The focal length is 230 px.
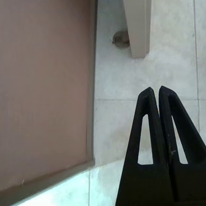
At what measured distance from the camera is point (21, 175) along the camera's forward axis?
1.063 ft

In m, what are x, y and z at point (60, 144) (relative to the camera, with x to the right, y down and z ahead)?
(-0.080, 0.080, 0.462)

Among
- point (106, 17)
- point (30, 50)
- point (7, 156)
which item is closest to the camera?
point (7, 156)

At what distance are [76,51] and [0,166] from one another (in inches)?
12.97

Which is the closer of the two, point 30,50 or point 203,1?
point 30,50

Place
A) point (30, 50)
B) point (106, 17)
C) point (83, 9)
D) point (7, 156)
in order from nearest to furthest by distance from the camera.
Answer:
point (7, 156) < point (30, 50) < point (83, 9) < point (106, 17)

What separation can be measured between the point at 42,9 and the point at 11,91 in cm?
16.3

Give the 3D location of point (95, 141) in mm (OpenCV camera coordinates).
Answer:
(-20, 110, 664)

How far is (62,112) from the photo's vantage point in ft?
1.551

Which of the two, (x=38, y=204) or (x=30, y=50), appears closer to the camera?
(x=30, y=50)

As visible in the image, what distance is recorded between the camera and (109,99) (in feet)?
2.212

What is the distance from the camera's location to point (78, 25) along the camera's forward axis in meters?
0.569

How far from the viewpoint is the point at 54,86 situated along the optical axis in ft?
1.421

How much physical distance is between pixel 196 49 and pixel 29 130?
527 millimetres

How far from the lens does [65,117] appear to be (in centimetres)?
48.5

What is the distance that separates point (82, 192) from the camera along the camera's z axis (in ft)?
2.126

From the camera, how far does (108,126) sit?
0.662 m

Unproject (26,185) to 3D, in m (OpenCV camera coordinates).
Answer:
(-0.104, 0.113, 0.332)

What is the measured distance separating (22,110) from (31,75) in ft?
0.194

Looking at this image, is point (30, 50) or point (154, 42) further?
point (154, 42)

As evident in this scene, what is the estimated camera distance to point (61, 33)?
468 mm

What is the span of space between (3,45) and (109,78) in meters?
0.411

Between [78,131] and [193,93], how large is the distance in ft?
1.114
